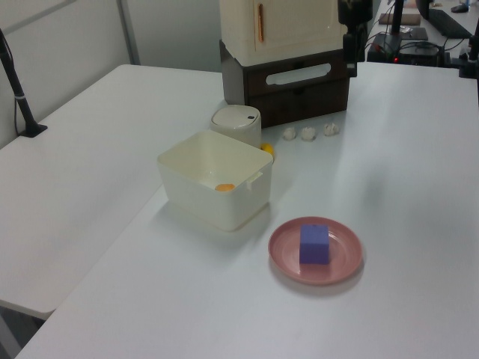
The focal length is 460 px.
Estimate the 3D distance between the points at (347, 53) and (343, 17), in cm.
7.8
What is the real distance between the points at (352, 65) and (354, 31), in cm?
7.3
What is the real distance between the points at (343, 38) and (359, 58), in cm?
14.4
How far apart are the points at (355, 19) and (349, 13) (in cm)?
2.0
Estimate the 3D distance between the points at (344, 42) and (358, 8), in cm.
7.3
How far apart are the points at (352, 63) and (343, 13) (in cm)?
11.0
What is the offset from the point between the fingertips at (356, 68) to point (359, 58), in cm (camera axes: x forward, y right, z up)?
2.8, 1.5, 3.1
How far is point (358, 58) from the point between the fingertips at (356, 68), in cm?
4.4
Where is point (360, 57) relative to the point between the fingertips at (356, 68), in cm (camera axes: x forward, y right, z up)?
2.6, 1.6, 3.2
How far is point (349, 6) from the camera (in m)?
0.980
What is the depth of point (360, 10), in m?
0.977
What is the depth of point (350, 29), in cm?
100.4
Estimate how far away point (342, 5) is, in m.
0.987
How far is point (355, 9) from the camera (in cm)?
97.7
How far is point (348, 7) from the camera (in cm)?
98.2
